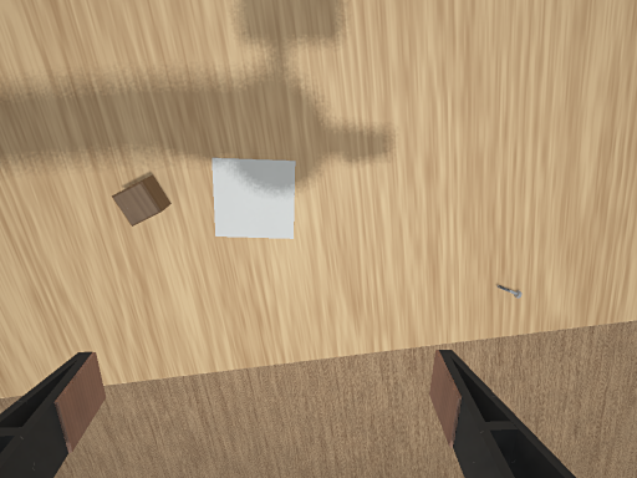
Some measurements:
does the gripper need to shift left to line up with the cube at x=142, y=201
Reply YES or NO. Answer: YES
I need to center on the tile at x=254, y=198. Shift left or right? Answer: left
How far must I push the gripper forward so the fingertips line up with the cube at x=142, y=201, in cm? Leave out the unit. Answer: 22.0
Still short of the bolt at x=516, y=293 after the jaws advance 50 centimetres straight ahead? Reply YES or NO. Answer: NO
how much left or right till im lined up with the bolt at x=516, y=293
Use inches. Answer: right by 8.1
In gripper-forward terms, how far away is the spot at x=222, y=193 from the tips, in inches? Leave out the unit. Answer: 9.6
